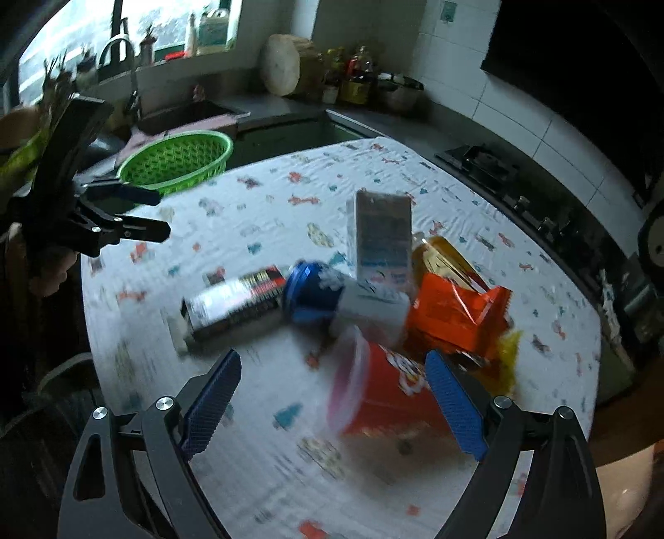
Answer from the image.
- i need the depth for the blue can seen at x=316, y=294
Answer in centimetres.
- The camera is 20.9 centimetres from the blue can seen at x=316, y=294.
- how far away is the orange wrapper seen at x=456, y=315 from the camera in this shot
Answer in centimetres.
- I'd estimate 19.7 centimetres.
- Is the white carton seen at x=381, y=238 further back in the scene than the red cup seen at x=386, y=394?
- Yep
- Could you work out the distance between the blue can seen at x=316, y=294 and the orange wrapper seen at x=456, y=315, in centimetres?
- I get 12.1 centimetres.
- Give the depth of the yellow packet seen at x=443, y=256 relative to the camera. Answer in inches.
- I'd estimate 10.3 inches.
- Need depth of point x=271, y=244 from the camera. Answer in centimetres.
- About 31.8 centimetres from the camera.
